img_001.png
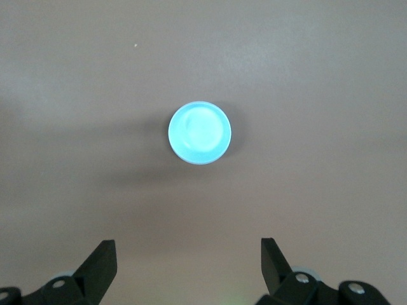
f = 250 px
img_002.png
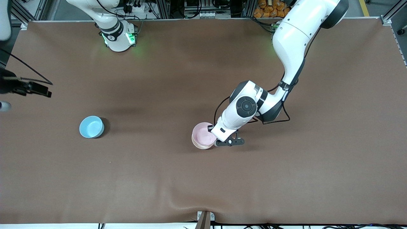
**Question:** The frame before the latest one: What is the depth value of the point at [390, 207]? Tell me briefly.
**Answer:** The point at [390, 207] is at a depth of 55 cm.

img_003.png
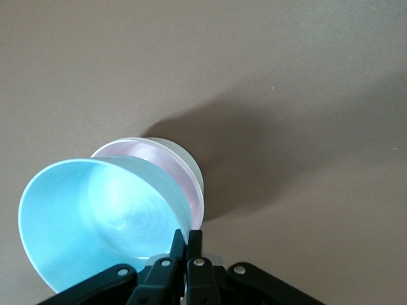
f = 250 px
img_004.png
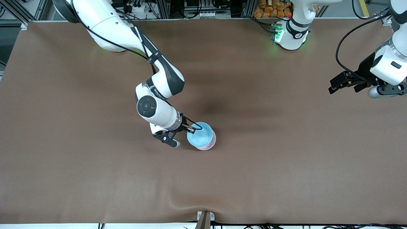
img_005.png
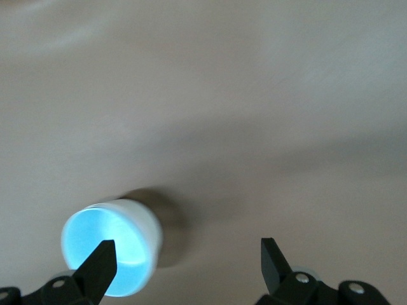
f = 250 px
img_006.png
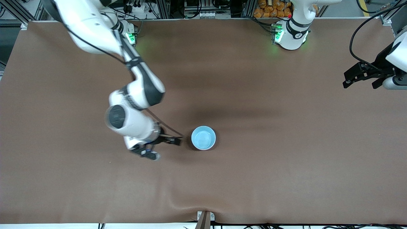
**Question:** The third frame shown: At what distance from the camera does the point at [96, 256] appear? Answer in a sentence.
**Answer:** By my estimate, the point at [96, 256] is 19 cm from the camera.

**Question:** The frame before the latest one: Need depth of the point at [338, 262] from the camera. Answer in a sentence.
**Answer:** The camera is separated from the point at [338, 262] by 29 cm.

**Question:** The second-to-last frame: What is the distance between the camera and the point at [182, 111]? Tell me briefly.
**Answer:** The point at [182, 111] is at a depth of 31 cm.

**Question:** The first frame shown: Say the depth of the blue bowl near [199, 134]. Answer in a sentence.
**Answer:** The z-distance from the camera to the blue bowl near [199, 134] is 51 cm.

